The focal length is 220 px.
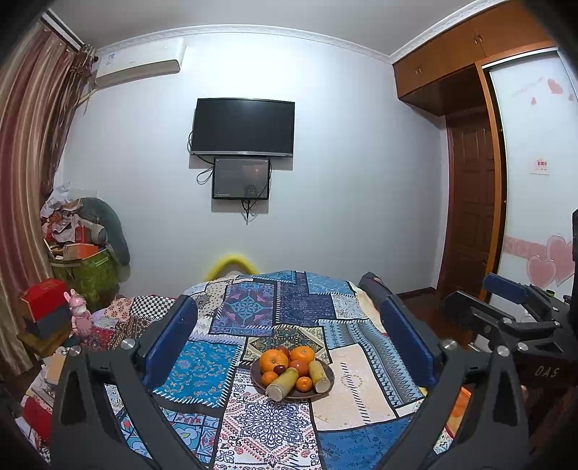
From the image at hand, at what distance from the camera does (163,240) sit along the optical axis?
4.788 feet

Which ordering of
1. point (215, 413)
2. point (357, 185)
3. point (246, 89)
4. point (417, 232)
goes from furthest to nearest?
point (417, 232) → point (357, 185) → point (246, 89) → point (215, 413)

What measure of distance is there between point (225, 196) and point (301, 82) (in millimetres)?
1103

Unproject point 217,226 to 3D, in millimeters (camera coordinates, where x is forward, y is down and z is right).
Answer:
(1544, -47, -521)

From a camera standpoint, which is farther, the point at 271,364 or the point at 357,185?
the point at 357,185

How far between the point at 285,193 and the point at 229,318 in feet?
3.628

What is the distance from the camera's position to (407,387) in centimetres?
36.4

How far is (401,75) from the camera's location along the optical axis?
154.3cm

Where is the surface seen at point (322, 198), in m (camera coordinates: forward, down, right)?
(1.681, -0.267, 0.249)

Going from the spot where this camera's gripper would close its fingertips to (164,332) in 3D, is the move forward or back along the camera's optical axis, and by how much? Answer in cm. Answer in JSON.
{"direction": "back", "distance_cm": 5.0}

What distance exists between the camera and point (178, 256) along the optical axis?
1502 mm

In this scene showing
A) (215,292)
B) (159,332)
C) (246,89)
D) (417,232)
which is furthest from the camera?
(417,232)

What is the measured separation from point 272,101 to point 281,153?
412mm

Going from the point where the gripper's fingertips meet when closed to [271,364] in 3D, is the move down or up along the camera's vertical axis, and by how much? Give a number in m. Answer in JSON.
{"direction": "down", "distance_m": 0.255}

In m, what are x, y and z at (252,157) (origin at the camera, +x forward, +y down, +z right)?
(1.458, -0.518, -0.260)

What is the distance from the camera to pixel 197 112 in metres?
1.309

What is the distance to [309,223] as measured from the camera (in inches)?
66.61

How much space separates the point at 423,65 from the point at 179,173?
7.211 ft

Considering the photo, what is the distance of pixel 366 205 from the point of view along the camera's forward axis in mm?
1777

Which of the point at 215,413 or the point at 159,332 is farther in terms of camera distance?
the point at 215,413

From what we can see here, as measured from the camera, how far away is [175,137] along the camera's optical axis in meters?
1.368

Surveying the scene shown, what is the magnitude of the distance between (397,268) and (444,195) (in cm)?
97.6

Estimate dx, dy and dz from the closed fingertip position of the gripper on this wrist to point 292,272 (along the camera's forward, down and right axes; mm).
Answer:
(859, 143, 11)

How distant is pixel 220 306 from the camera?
705 millimetres

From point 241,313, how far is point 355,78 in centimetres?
201.0

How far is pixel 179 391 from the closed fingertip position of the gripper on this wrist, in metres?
0.432

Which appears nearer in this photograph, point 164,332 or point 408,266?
point 164,332
